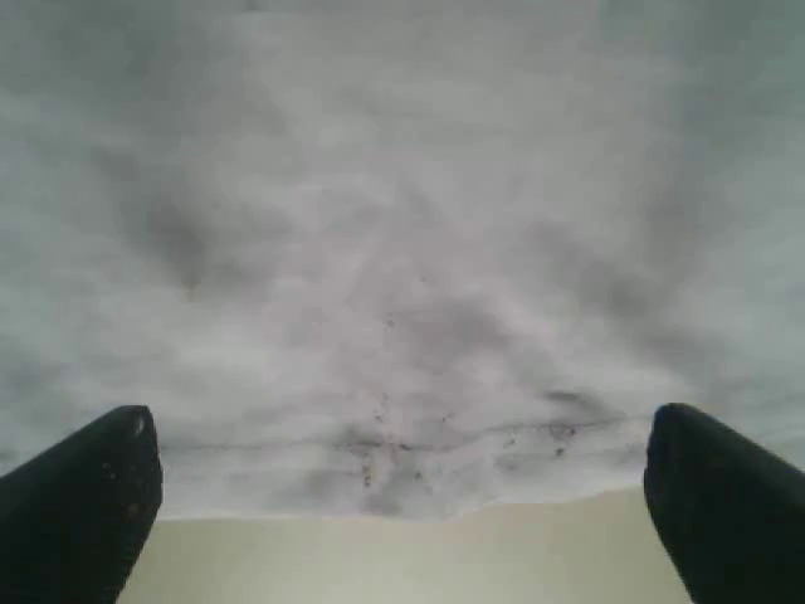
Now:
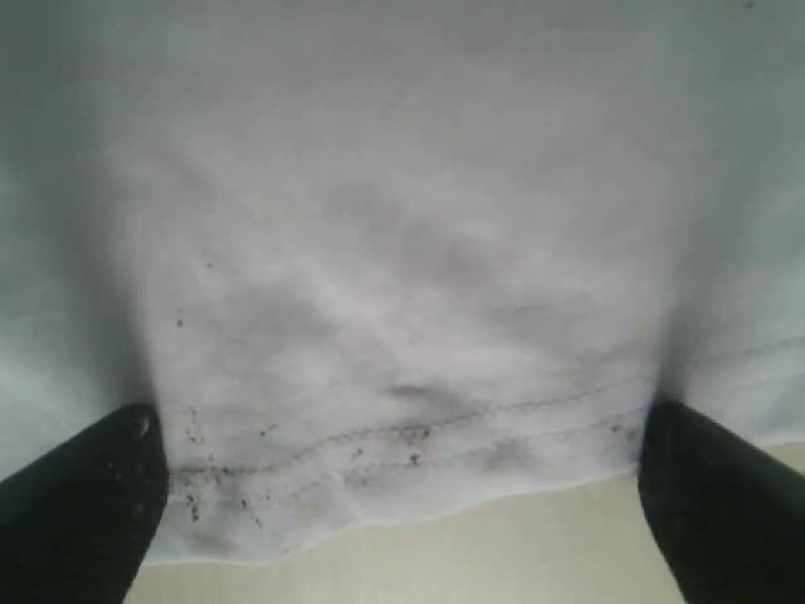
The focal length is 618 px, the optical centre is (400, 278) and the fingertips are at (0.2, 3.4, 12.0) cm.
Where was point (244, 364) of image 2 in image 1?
[436, 361]
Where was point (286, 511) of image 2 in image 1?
[448, 484]
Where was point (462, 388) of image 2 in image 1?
[607, 398]
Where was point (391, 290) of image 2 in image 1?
[562, 311]
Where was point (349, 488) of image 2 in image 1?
[498, 471]
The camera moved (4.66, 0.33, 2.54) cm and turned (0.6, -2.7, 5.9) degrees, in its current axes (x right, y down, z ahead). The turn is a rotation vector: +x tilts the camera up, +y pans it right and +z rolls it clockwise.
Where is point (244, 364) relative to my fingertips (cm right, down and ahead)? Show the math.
In image 1: (436, 361)
Lens distortion: small
Corrected for the turn = (436, 361) rotated by (-0.6, 2.7, -5.9) degrees = (474, 362)
Parallax in x = 474 − 244 = 230 px
Pixels from centre = 474 − 400 = 74 px
Depth = (focal length × move right − pixels from centre × move ahead) / parallax = (618 × 4.66 − 74 × 2.54) / 230 = (2879.88 − 187.96) / 230 = 2691.92 / 230 = 11.7 cm
Right of the camera = (x − centre x) × depth / focal length = (244 − 400) × 11.7 / 618 = -3.0 cm
Down from the camera = (y − centre y) × depth / focal length = (364 − 278) × 11.7 / 618 = 1.6 cm
From the fingertips = (right, down, depth) − fingertips = (-3.0, 1.6, 11.7) − (0.2, 3.4, 12.0) = (-3.2, -1.8, -0.3) cm
Is that point where the fingertips would close? maybe
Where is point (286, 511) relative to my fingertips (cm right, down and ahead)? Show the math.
In image 1: (448, 484)
Lens distortion: small
Corrected for the turn = (448, 484) rotated by (-0.6, 2.7, -5.9) degrees = (499, 485)
Parallax in x = 499 − 286 = 213 px
Pixels from centre = 499 − 400 = 99 px
Depth = (focal length × move right − pixels from centre × move ahead) / parallax = (618 × 4.66 − 99 × 2.54) / 213 = (2879.88 − 251.46) / 213 = 2628.42 / 213 = 12.3 cm
Right of the camera = (x − centre x) × depth / focal length = (286 − 400) × 12.3 / 618 = -2.3 cm
Down from the camera = (y − centre y) × depth / focal length = (511 − 278) × 12.3 / 618 = 4.6 cm
From the fingertips = (right, down, depth) − fingertips = (-2.3, 4.6, 12.3) − (0.2, 3.4, 12.0) = (-2.5, 1.2, 0.3) cm
Is that point where the fingertips would close? maybe
